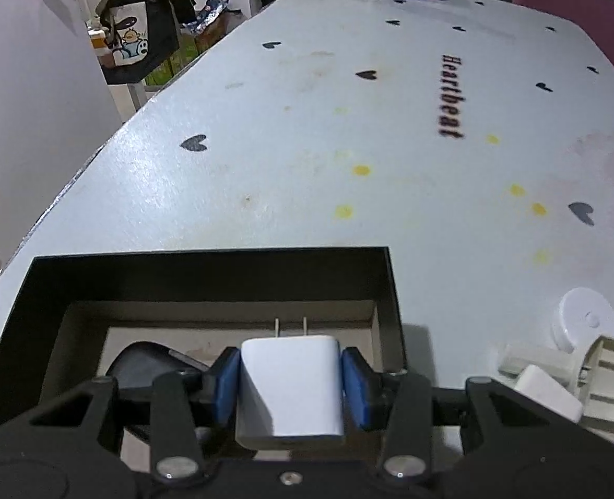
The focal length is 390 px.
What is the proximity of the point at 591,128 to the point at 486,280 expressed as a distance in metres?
0.310

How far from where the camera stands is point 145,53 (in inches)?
46.80

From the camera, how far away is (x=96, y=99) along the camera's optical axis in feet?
3.665

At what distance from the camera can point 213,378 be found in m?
0.102

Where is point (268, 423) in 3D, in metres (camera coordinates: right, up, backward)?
(-0.011, -0.053, -0.110)

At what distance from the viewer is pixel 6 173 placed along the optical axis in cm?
84.7

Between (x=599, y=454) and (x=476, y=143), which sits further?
(x=476, y=143)

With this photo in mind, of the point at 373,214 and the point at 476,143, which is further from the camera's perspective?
the point at 476,143

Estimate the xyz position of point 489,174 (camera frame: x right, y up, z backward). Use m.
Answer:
(0.161, 0.067, -0.311)

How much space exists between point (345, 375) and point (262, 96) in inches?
14.34

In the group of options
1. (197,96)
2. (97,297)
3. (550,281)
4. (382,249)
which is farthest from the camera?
(197,96)

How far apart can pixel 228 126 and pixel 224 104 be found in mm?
49

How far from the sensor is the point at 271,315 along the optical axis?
0.219m

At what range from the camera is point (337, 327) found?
22.3 centimetres

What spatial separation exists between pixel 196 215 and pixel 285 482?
26.4cm

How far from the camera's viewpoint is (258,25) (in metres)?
0.574

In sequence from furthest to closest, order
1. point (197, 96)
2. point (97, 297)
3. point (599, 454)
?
point (197, 96), point (97, 297), point (599, 454)

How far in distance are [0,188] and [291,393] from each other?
114.7cm

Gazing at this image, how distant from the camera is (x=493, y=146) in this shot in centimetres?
33.7

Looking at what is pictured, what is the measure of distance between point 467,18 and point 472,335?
649 mm

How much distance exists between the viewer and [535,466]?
49 mm

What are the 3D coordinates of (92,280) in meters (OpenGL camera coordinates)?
(-0.121, -0.017, -0.195)

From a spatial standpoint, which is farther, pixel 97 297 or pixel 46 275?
pixel 97 297
